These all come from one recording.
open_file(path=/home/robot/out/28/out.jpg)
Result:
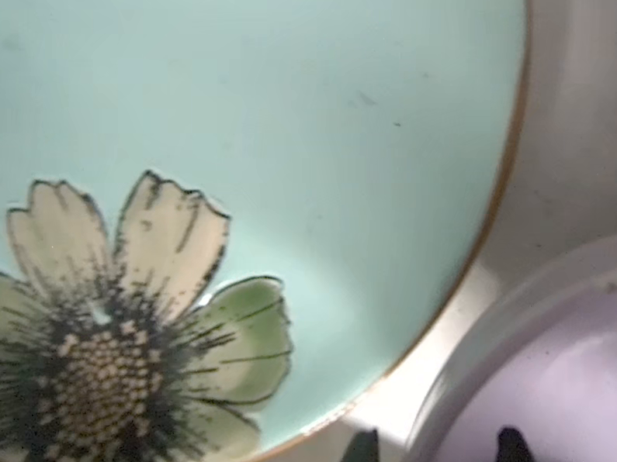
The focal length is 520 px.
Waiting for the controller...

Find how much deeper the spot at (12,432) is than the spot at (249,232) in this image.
2.6 cm

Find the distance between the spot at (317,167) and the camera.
12.9 cm

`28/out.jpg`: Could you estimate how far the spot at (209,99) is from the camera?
13.5 cm

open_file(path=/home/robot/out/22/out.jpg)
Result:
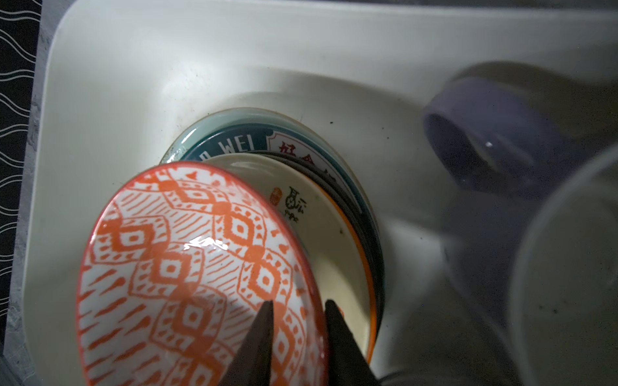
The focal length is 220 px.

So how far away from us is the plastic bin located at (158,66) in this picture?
17.6 cm

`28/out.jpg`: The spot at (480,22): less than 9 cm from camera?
nope

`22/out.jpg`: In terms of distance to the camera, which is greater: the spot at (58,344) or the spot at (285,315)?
the spot at (58,344)

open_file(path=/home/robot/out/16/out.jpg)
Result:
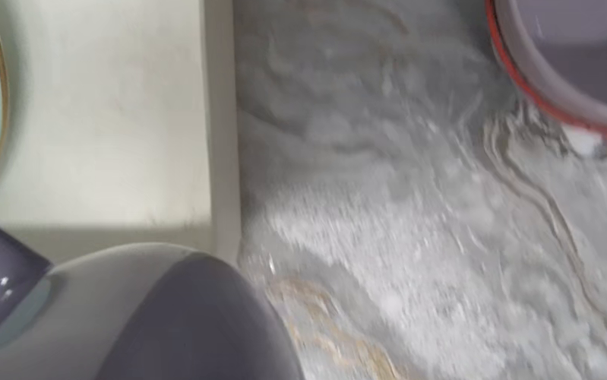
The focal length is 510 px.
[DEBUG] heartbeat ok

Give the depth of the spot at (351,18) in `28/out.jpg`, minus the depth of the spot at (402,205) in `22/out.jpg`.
-2.2 cm

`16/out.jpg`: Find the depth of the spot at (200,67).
28.5 cm

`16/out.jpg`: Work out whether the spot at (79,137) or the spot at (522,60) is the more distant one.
the spot at (79,137)

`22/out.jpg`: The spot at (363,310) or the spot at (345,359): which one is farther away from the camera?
the spot at (363,310)

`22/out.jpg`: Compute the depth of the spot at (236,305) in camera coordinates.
12.6 cm

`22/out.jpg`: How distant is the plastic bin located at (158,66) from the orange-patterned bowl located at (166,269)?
15.7 cm

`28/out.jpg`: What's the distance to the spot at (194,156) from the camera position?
13.9 cm

